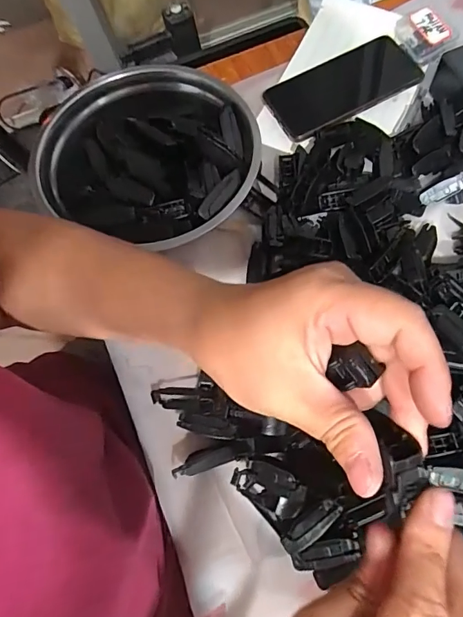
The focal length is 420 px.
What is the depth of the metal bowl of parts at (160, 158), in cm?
40.9
